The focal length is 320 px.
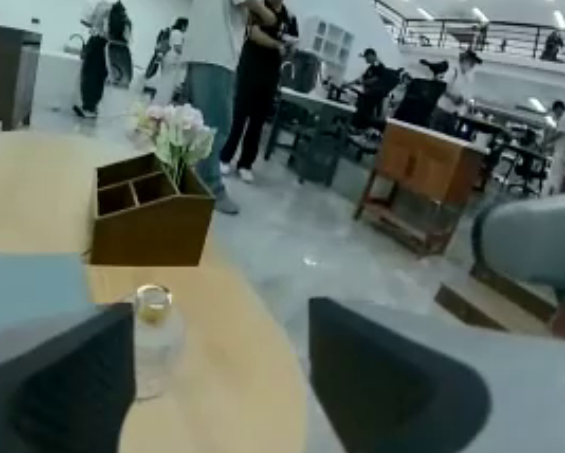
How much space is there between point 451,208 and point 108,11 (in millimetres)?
3281

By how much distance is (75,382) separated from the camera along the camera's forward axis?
7.2 centimetres

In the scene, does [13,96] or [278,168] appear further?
[278,168]

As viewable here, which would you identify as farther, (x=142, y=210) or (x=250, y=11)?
(x=250, y=11)

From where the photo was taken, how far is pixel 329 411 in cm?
11.7

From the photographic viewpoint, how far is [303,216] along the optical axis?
2.157 metres

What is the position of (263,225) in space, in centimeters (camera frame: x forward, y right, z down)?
(184.6, -10.6, -0.4)

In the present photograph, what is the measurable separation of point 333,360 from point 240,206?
6.217ft

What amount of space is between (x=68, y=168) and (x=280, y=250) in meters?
1.170

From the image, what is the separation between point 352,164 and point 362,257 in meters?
1.262

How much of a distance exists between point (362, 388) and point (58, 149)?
33.87 inches

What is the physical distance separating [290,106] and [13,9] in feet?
14.513

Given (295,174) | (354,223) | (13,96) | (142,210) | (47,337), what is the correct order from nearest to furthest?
(47,337), (142,210), (13,96), (354,223), (295,174)

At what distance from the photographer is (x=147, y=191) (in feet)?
1.624

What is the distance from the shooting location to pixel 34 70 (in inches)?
65.03

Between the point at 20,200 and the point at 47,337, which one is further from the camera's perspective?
the point at 20,200

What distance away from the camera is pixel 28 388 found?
0.180 feet

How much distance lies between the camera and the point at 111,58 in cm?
250.4

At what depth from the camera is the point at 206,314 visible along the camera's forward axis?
15.88 inches

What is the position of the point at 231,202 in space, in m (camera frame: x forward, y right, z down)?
(1.839, -0.289, -0.135)

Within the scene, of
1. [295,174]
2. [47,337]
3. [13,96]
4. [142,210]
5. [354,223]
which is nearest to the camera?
[47,337]

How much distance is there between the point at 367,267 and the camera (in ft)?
5.789

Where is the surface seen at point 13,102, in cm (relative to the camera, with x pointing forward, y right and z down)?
(128.3, -148.5, -62.1)
